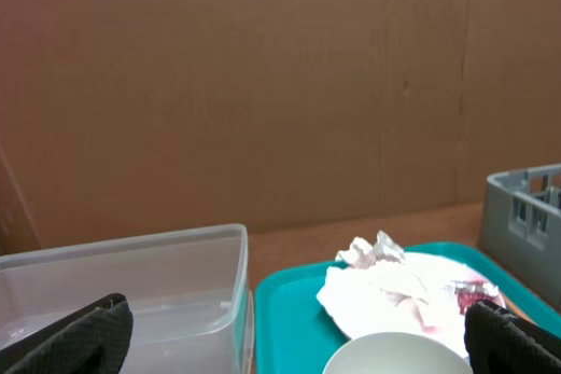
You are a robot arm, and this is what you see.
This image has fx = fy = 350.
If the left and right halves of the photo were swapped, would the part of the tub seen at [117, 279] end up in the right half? yes
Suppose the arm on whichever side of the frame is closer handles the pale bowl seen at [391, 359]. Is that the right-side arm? yes
